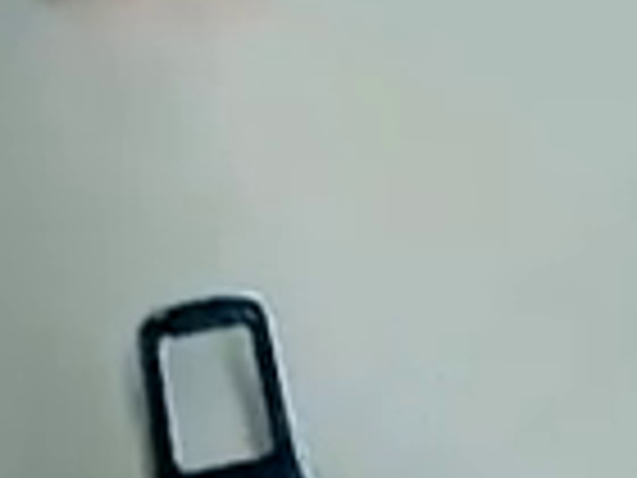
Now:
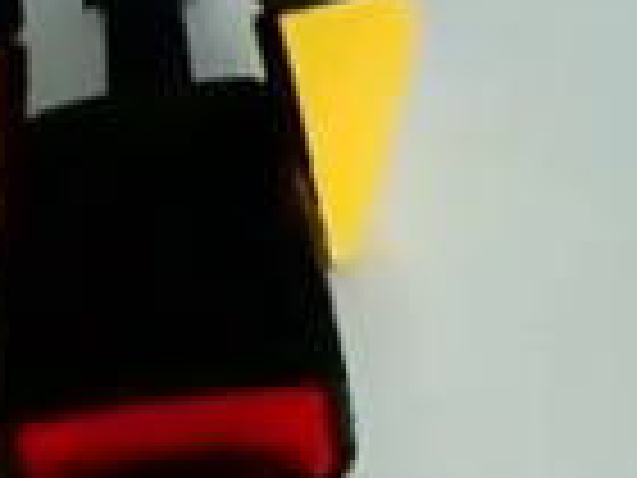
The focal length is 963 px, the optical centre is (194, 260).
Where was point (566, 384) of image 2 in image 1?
out of view
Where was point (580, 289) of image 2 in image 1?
out of view
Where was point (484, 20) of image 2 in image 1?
out of view
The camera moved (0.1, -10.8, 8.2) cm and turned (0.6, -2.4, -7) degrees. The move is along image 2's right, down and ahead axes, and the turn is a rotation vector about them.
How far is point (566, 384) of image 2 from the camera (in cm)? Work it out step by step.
In image 1: out of view, so can't triangulate
Depth ≈ 15.3 cm
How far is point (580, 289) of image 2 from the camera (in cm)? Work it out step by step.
In image 1: out of view, so can't triangulate
Depth ≈ 16.4 cm
